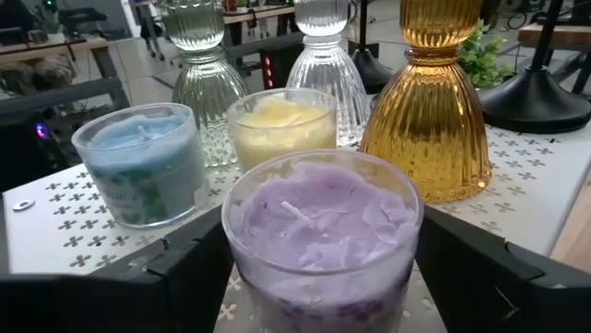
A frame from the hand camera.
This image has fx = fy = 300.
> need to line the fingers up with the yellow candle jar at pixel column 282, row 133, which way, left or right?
Left.
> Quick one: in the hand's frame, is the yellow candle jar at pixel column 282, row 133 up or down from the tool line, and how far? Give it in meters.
Up 0.024 meters.
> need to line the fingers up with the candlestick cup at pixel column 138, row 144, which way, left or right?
Left.
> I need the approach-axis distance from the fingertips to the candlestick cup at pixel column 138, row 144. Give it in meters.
About 0.025 meters.
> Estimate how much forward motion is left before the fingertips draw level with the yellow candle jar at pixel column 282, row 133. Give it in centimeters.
About 3.4 centimeters.
